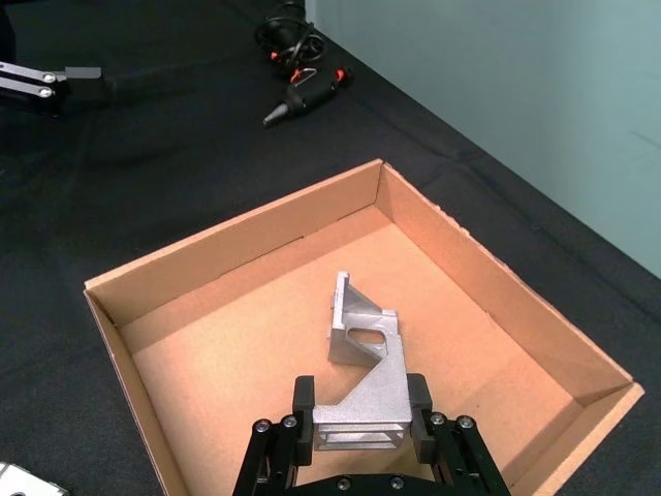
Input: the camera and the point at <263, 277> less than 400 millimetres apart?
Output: yes
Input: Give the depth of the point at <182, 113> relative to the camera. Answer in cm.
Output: Depth: 37.1 centimetres.
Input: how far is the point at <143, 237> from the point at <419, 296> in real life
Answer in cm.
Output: That's roughly 19.1 centimetres.
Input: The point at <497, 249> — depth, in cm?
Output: Estimated at 29.3 centimetres.
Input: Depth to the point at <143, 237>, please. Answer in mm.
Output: I'd say 278 millimetres.
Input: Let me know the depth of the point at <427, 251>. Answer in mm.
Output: The depth is 282 millimetres.
